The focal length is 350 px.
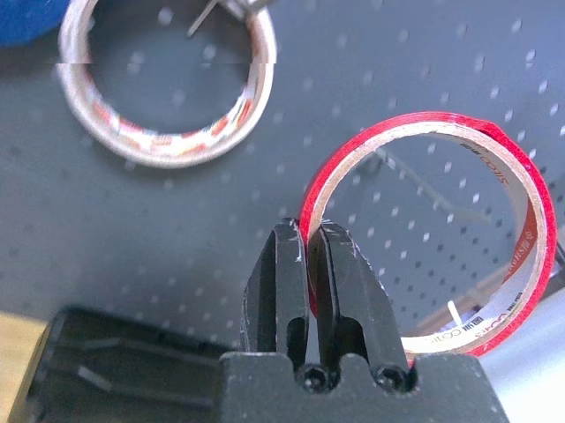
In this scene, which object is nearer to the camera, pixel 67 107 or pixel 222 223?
pixel 67 107

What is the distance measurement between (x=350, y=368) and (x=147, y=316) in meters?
0.255

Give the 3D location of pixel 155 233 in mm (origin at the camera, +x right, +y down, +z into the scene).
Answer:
(-83, 16, 236)

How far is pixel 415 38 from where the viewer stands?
0.197 metres

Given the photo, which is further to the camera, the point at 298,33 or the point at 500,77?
the point at 500,77

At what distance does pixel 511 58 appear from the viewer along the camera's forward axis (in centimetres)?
21.8

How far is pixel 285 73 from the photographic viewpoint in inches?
7.59

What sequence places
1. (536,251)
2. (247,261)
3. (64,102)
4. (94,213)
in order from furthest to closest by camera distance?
(247,261)
(94,213)
(64,102)
(536,251)

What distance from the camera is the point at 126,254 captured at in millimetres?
242

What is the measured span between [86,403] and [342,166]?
218 millimetres

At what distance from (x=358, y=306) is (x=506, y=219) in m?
0.292

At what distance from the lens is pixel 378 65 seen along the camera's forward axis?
20.2 cm

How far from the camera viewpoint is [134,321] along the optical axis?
0.913ft

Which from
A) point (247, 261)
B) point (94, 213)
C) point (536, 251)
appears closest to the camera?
point (536, 251)

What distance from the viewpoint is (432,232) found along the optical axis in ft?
0.971

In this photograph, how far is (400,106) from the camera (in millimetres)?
220

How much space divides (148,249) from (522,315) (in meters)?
0.214

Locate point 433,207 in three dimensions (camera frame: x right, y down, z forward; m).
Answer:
(0.124, -0.002, 0.280)

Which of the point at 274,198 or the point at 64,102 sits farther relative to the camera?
the point at 274,198

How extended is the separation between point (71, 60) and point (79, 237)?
0.405ft

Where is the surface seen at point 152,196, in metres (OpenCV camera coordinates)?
(-0.079, -0.008, 0.219)

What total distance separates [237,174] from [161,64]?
77mm

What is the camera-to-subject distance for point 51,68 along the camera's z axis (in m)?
0.164
